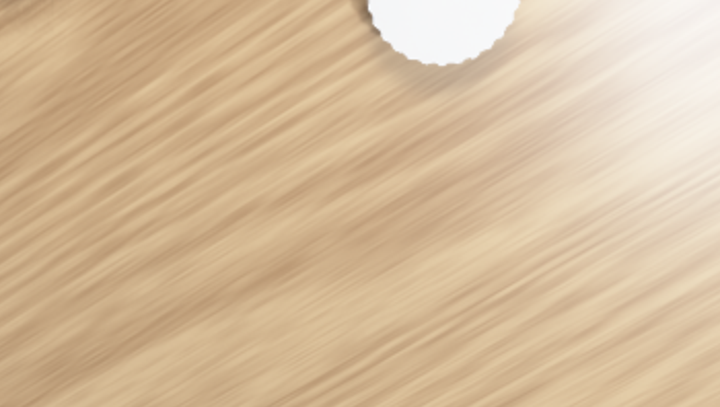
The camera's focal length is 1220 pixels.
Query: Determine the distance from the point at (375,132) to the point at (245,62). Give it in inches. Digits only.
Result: 2
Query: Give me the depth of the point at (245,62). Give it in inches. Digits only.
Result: 15
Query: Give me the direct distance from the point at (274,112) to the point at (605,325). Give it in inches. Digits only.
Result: 5
